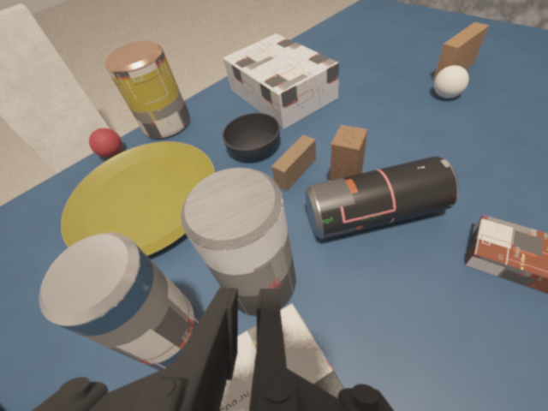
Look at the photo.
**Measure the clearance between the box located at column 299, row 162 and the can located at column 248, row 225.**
8.0cm

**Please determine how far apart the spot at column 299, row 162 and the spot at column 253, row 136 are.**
10.1cm

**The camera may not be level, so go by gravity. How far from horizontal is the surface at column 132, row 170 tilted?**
0°

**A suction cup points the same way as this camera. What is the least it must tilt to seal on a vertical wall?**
51°

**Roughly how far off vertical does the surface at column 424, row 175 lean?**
75°

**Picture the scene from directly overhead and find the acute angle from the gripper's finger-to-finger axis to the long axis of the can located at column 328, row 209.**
12°

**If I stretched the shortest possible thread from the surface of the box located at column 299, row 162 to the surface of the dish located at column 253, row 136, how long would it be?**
3.0cm

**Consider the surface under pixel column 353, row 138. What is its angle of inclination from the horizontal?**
0°

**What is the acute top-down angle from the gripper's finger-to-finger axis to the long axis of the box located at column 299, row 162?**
53°

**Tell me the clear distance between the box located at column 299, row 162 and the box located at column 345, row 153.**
3.2cm

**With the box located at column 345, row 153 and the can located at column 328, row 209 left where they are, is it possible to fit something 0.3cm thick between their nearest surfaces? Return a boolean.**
True

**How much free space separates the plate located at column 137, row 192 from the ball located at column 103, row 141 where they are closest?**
0.8cm

